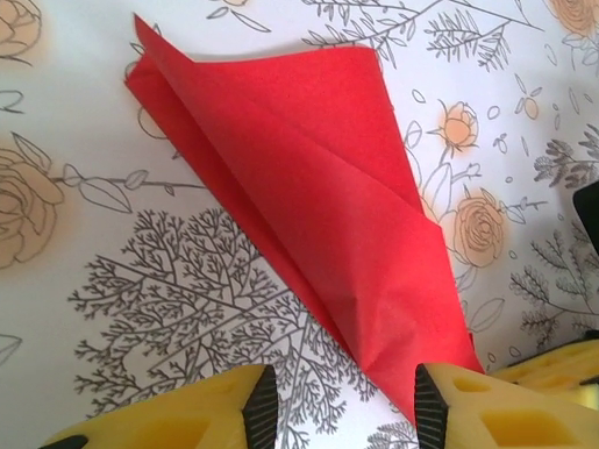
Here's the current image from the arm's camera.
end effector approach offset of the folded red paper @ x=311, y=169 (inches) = 1.6
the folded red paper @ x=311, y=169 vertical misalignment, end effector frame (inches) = up by 1.3
